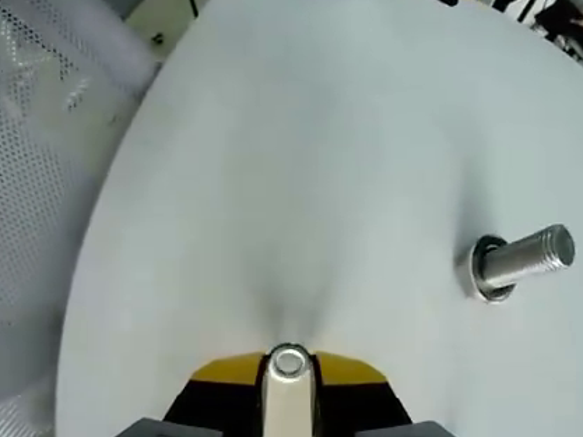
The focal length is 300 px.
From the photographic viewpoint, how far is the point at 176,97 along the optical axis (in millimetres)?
177

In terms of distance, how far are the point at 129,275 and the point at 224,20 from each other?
0.706 ft

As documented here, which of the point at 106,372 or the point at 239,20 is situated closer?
the point at 106,372

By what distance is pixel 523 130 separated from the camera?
7.19 inches

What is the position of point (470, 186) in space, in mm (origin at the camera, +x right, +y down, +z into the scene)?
(113, -21, 162)

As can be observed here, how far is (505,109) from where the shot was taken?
0.188 meters

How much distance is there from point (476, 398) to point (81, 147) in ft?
0.931

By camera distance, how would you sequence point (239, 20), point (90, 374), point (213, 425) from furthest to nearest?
point (239, 20) → point (90, 374) → point (213, 425)

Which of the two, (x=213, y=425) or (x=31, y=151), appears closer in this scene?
(x=213, y=425)

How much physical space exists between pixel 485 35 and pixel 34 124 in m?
0.407

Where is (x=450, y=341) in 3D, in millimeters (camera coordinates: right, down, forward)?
(86, 65, 132)

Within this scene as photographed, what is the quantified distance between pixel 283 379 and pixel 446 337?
0.088 m

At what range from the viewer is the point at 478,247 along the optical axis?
132mm

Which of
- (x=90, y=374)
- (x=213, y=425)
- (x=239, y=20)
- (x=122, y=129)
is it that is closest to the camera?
(x=213, y=425)

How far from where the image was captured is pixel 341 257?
14.5 centimetres

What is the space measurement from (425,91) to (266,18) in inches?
5.59

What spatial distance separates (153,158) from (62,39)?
106 millimetres

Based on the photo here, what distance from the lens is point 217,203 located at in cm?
15.3

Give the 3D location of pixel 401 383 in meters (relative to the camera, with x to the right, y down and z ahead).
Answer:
(0.056, 0.082, 0.125)

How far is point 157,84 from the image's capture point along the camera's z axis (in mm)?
182

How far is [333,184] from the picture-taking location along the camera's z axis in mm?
158

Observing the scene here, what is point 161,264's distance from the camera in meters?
0.141

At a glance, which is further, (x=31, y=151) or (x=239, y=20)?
(x=239, y=20)
